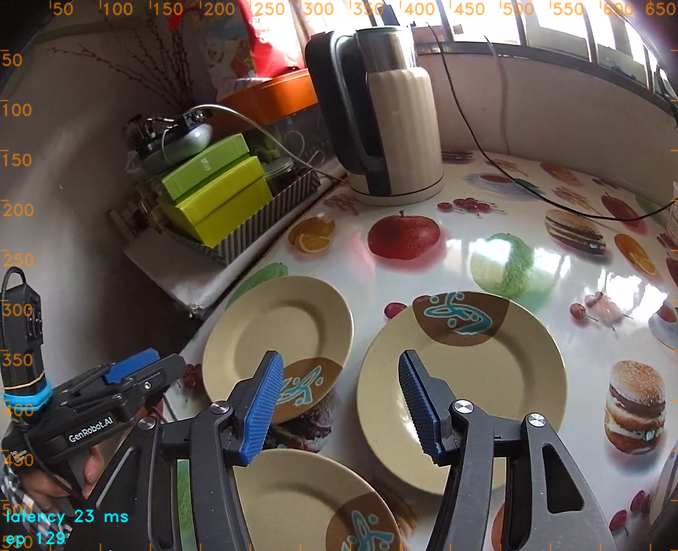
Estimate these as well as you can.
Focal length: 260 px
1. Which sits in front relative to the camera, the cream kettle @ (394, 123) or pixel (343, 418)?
pixel (343, 418)
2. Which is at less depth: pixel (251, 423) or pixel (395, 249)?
pixel (251, 423)
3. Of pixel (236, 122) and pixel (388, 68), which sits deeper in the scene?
pixel (236, 122)
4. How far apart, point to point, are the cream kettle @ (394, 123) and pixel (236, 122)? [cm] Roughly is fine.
30
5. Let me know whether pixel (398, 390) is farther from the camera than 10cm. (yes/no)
Yes
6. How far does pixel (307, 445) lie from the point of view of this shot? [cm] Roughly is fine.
16
